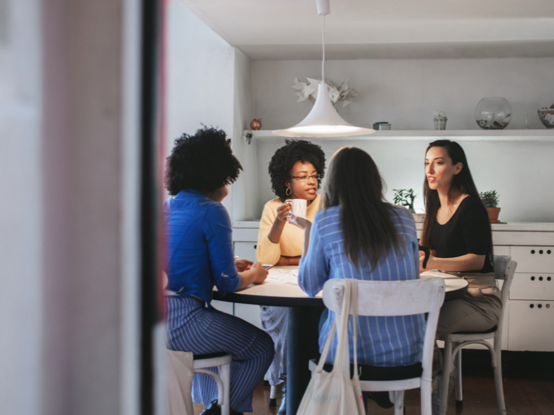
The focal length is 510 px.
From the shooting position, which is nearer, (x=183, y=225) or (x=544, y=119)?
(x=183, y=225)

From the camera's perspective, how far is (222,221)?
1.89m

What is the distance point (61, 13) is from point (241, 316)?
11.0ft

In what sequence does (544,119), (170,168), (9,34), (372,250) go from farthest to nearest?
(544,119) → (170,168) → (372,250) → (9,34)

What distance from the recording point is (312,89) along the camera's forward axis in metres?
4.13

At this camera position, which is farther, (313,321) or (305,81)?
(305,81)

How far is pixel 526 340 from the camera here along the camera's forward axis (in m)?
3.38

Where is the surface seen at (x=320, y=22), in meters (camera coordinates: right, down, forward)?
(0.28, -1.21, 3.30)

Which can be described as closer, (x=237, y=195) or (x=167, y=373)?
(x=167, y=373)

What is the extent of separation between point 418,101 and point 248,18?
1691mm

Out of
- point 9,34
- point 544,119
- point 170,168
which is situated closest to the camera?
point 9,34

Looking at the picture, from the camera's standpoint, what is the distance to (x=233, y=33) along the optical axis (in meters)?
3.61

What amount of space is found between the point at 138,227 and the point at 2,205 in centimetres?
9

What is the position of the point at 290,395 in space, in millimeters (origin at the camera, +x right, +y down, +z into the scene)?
(56, 770, 2062)

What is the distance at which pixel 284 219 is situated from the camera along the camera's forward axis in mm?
2521

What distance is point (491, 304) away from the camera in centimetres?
242

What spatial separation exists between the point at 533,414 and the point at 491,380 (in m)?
0.56

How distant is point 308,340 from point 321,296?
1.12 ft

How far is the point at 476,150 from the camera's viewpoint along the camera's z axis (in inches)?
162

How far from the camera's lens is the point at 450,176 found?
260 cm

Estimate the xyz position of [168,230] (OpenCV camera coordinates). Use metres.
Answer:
(-0.40, 0.09, 1.88)

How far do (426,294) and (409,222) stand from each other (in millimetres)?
275

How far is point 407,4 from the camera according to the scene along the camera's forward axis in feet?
9.56
